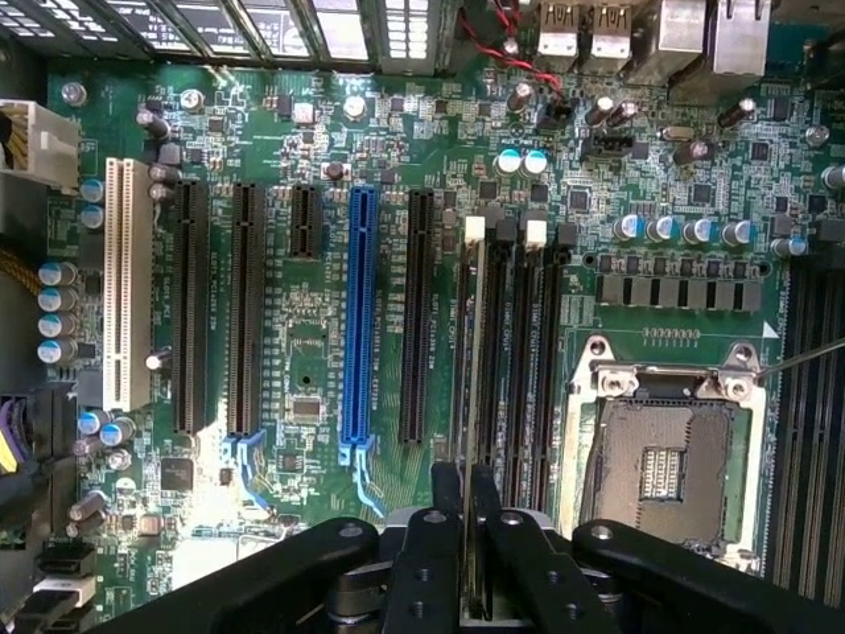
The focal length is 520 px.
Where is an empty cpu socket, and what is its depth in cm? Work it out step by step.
Location: (660, 455)
Endpoints: (581, 433), (758, 448)
Apparent size = √((758 - 581)² + (448 - 433)²) = 178 px
Real size ≈ 7.0 cm
Depth = focal length · real size / apparent size = 520 · 7.0 / 178 = 20.4 cm
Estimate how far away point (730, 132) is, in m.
0.19
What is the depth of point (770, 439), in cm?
19.7
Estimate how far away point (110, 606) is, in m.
0.20
